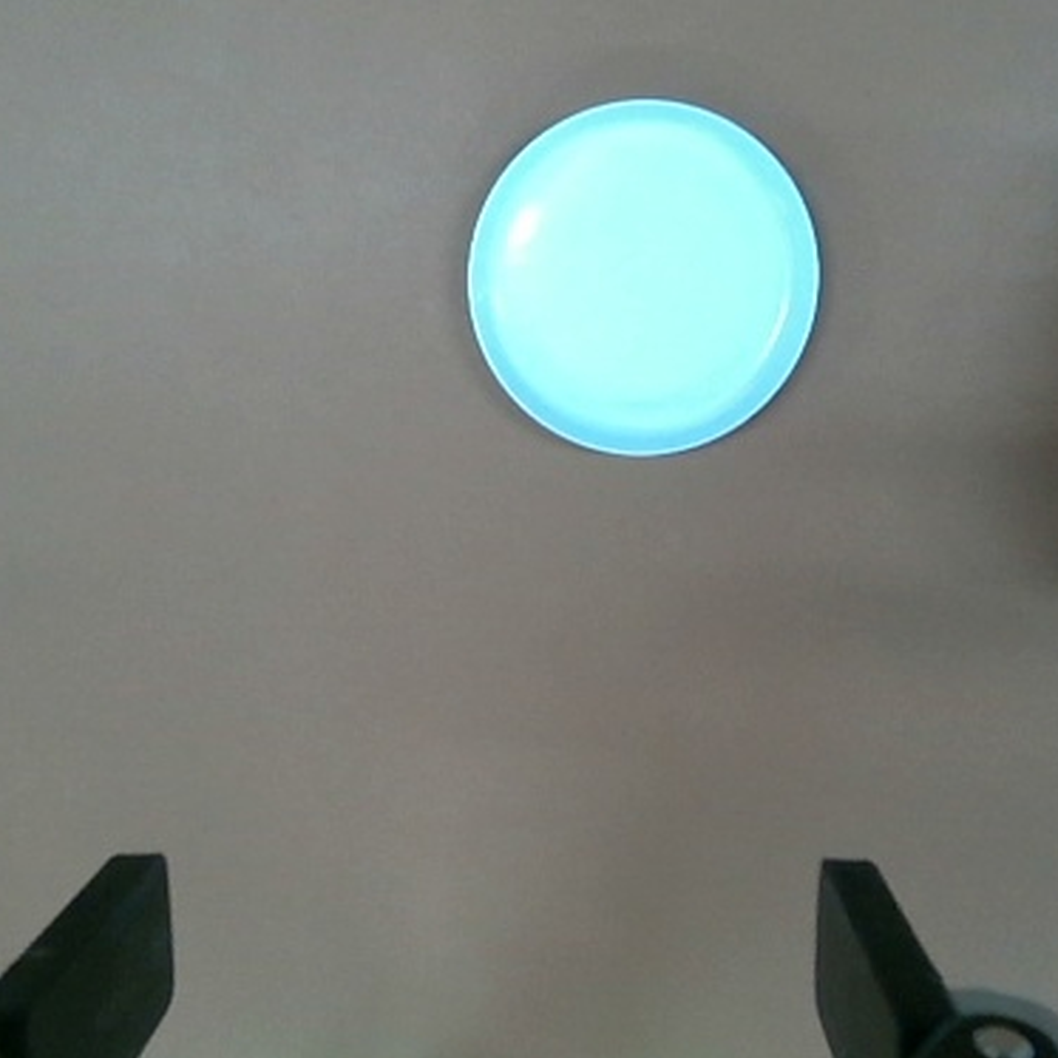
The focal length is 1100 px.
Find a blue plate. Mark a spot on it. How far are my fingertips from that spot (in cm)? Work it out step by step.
Where the fingertips would meet: at (493, 921), depth ~ 16.4 cm
Blue plate: at (645, 245), depth ~ 59.2 cm
Ahead = object depth - fingertip depth = 59.2 - 16.4 = 42.8 cm
Right of the fingertips ~ 5.5 cm
Down from the fingertips ~ -20.2 cm
Distance = sqrt(ahead**2 + right**2 + down**2) = sqrt(42.8**2 + 5.5**2 + (-20.2)**2) = 47.6 cm
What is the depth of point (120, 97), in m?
0.598
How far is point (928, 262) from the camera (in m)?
0.591
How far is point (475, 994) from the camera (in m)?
0.693
